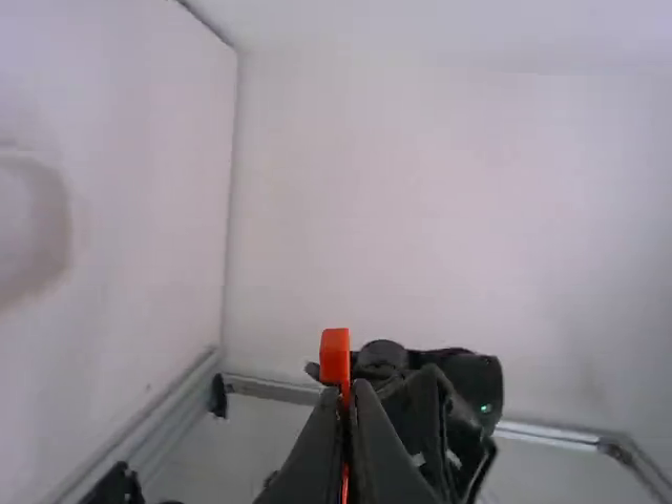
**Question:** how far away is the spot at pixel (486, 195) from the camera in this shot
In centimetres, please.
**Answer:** Approximately 92.4 cm.

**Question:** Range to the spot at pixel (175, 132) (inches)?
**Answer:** Approximately 27.4 in.

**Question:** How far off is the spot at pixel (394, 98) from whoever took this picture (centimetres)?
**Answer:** Approximately 91.0 cm.

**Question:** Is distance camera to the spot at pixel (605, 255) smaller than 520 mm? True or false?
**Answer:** False.

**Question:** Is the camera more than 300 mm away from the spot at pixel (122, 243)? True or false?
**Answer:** True.

